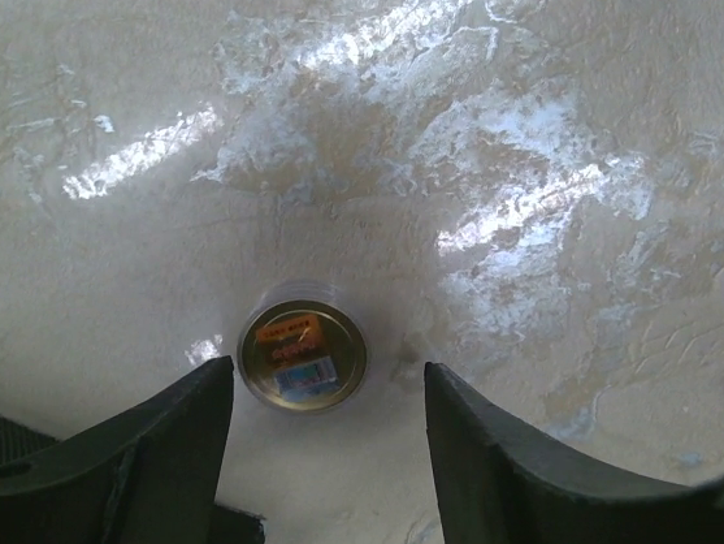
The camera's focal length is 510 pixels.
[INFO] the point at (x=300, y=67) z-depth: 13.6cm
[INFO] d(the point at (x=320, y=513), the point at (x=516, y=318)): 9.9cm
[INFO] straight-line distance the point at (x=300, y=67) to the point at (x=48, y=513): 11.7cm
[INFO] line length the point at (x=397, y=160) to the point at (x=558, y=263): 5.9cm
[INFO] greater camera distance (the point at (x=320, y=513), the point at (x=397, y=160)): The point at (x=320, y=513)
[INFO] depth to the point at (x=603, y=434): 17.4cm
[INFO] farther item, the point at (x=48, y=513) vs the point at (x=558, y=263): The point at (x=558, y=263)
